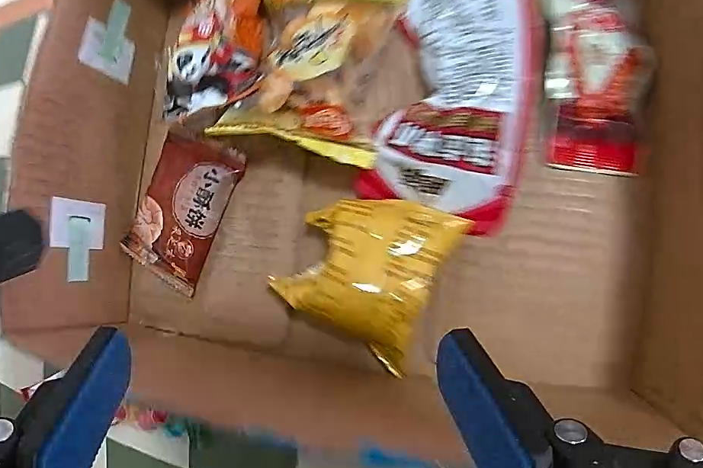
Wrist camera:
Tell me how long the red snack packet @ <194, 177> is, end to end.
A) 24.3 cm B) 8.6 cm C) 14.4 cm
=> B
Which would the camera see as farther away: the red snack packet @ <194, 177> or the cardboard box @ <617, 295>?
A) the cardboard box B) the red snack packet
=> B
